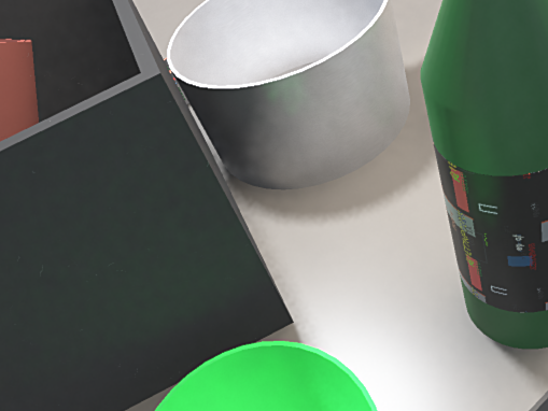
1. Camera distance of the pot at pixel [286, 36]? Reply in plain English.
65.5 centimetres, roughly.
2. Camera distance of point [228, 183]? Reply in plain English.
58.5 centimetres, roughly.
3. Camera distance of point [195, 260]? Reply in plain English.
38.5 centimetres, roughly.
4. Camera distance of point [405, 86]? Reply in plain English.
55.8 centimetres, roughly.
